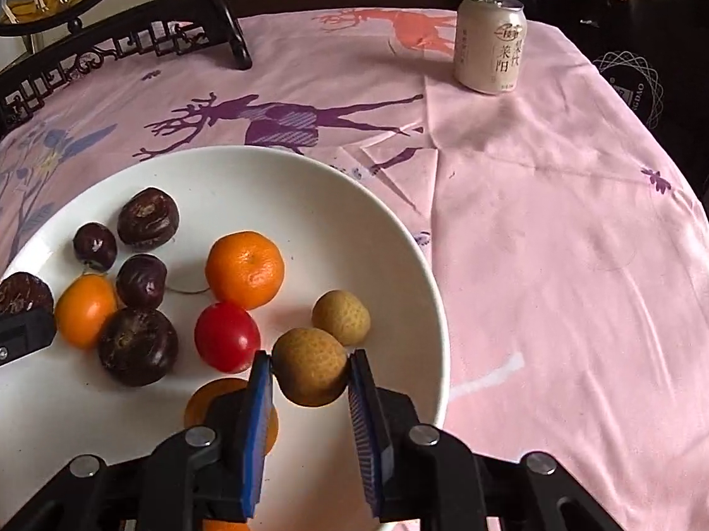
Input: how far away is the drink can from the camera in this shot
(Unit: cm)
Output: approx. 25.4 centimeters
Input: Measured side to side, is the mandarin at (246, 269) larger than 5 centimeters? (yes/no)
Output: no
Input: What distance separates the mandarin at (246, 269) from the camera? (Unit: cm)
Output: approx. 17.4 centimeters
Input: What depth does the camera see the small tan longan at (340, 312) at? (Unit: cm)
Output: approx. 16.4 centimeters
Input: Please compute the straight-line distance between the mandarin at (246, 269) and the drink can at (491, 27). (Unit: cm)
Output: approx. 27.9 centimeters
